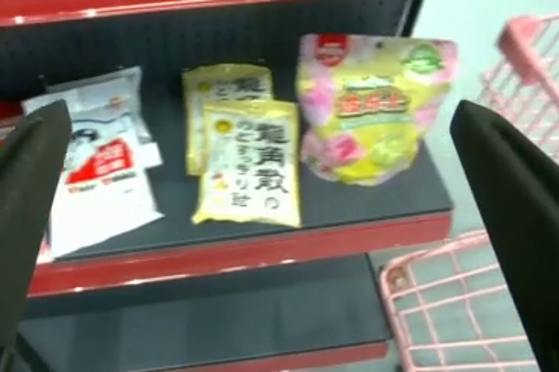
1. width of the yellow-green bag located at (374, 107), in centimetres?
About 15.8 cm.
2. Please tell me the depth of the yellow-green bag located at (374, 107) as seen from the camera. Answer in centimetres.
About 59.0 cm.
